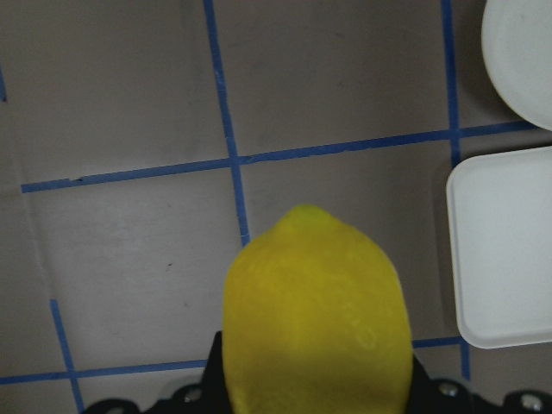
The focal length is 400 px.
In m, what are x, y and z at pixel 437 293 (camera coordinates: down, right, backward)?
(0.099, 0.183, -0.458)

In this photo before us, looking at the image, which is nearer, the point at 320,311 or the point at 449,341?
the point at 320,311

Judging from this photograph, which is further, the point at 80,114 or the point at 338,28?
the point at 80,114

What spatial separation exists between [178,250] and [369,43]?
0.306 meters

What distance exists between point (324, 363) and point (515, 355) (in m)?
0.460

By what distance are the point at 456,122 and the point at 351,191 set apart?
0.428 feet

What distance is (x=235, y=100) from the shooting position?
1.402ft

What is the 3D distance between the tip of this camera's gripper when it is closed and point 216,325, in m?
0.342

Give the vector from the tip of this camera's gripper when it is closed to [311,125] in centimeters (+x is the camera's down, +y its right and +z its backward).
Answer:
(-14.5, 2.5, -26.8)

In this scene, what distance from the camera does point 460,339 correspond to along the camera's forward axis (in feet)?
1.533

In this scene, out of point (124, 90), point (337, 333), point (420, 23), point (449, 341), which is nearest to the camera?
point (337, 333)

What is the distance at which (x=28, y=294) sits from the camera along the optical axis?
0.486 m

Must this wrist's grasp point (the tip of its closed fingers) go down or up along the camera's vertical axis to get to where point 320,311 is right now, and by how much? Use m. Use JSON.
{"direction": "up", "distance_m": 0.027}

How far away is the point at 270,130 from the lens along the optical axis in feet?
1.417

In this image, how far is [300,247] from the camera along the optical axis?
0.421ft

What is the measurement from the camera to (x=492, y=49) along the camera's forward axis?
394mm

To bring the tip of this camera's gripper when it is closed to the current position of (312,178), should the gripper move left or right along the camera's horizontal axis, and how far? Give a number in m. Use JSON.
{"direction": "right", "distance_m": 0.026}

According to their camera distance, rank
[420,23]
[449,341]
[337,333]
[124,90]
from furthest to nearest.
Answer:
[449,341] > [124,90] > [420,23] > [337,333]

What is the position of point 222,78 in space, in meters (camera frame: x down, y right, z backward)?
(-0.136, -0.058, -0.424)

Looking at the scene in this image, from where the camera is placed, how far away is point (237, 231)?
1.497 feet

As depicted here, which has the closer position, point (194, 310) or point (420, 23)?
point (420, 23)

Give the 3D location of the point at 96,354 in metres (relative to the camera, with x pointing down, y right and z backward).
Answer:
(0.184, -0.225, -0.497)

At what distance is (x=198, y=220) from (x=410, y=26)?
0.303 m

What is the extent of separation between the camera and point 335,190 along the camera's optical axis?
0.441 m

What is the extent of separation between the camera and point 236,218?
45.3 cm

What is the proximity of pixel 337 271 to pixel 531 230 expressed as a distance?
407 millimetres

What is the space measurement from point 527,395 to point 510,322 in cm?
41.6
